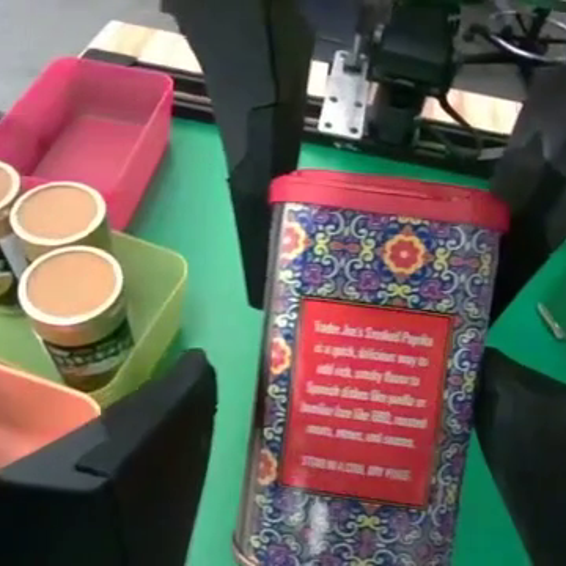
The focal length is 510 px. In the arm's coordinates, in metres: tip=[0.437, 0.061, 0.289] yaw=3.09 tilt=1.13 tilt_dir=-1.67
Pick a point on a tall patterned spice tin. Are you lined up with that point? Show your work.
Tall patterned spice tin: at (371, 379)
Going straight down, the gripper lands at: (341, 376)
Gap right in the image ≈ 0.003 m
Gap up in the image ≈ -0.009 m
Image right, in the arm's axes = (cos(yaw), sin(yaw)) = (cos(3.09), sin(3.09)) = (-0.999, 0.052)
Image up, in the arm's axes = (-sin(yaw), cos(yaw)) = (-0.052, -0.999)
Move = gap right · image right + gap up · image up = 0.003 · (-0.999, 0.052) + (-0.009) · (-0.052, -0.999) = (-0.003, 0.009) m
New position = tip + move = (0.437, 0.061) + (-0.003, 0.009) = (0.434, 0.070) m
Distance to move = √((-0.003)² + 0.009²) = 0.009 m
Lined up (within 0.02 m)? 0.009 < 0.02, so yes
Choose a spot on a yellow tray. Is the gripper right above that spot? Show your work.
Yellow tray: at (156, 282)
Going straight down, the gripper lands at: (341, 376)
Gap right in the image ≈ -0.104 m
Gap up in the image ≈ 0.226 m
Image right, in the arm's axes = (cos(yaw), sin(yaw)) = (cos(3.09), sin(3.09)) = (-0.999, 0.052)
Image up, in the arm's axes = (-sin(yaw), cos(yaw)) = (-0.052, -0.999)
Move = gap right · image right + gap up · image up = -0.104 · (-0.999, 0.052) + 0.226 · (-0.052, -0.999) = (0.092, -0.231) m
New position = tip + move = (0.437, 0.061) + (0.092, -0.231) = (0.529, -0.170) m
Distance to move = √(0.092² + (-0.231)²) = 0.249 m
Lined up (within 0.02 m)? 0.249 ≥ 0.02, so no
